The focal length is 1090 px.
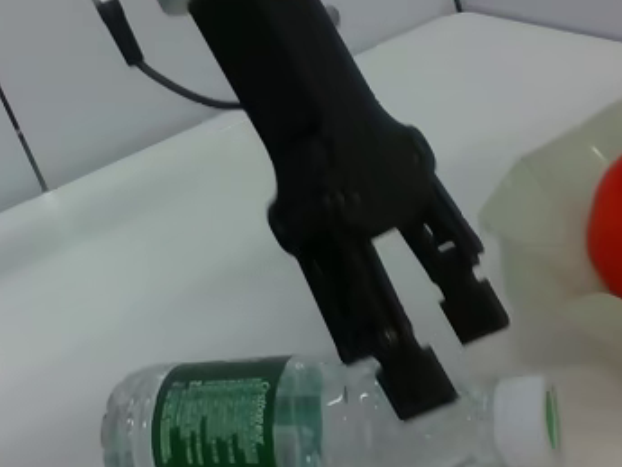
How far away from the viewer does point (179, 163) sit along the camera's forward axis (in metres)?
0.87

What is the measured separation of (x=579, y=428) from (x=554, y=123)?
1.011 feet

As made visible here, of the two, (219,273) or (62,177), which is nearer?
(219,273)

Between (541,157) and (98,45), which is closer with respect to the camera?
(541,157)

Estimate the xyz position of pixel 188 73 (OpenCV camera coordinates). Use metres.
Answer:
(-0.105, -0.138, 0.930)

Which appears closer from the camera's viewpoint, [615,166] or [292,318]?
[615,166]

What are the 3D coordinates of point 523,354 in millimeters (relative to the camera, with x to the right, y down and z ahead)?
(93, 53, 491)

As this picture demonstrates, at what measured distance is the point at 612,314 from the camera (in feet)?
1.31

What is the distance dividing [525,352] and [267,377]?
0.13 metres

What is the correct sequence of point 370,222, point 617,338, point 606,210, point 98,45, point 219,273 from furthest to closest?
1. point 98,45
2. point 219,273
3. point 606,210
4. point 617,338
5. point 370,222

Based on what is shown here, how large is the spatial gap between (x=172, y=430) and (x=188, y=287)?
0.23m

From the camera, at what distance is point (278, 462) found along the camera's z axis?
1.349ft

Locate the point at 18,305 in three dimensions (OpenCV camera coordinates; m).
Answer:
(-0.192, 0.048, 0.710)

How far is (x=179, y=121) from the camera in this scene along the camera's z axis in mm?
943

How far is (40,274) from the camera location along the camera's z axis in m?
0.75

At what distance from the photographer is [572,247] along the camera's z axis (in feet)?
1.65

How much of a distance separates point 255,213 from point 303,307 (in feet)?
0.49

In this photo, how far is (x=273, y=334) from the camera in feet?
1.88

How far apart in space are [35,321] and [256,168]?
0.21m

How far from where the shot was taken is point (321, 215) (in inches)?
13.82

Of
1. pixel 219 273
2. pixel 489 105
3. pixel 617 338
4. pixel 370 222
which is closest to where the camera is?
pixel 370 222

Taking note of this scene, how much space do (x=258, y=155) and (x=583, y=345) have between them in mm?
387

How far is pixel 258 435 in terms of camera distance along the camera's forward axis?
413 mm
